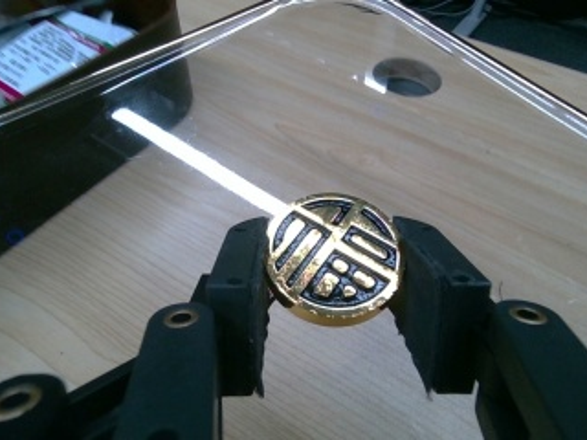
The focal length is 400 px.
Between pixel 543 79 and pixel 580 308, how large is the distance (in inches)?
7.65

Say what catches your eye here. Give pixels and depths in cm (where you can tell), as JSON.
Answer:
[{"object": "round gold-and-black knob", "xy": [332, 257], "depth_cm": 9.2}, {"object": "clear flat plastic lid", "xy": [496, 154]}]

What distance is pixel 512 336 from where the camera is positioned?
61 millimetres

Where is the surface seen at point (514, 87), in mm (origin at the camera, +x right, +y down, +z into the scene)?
(162, -97, 290)

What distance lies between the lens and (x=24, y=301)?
0.577 ft

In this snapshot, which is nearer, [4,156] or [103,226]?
[4,156]

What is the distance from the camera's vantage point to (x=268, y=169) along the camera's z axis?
0.754 feet

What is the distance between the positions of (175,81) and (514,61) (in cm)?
25.9

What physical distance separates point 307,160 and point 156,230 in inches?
3.68

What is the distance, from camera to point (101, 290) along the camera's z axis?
18.0 cm

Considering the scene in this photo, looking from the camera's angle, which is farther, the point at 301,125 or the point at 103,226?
the point at 301,125

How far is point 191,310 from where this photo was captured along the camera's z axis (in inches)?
2.71

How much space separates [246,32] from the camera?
0.324 m

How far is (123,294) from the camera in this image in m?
0.180

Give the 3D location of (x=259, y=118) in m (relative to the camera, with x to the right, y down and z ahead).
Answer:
(-0.022, -0.066, 0.258)

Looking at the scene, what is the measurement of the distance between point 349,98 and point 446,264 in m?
0.219

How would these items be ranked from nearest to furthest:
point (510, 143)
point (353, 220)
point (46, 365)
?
point (353, 220) → point (46, 365) → point (510, 143)

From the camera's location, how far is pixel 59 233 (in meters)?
0.198
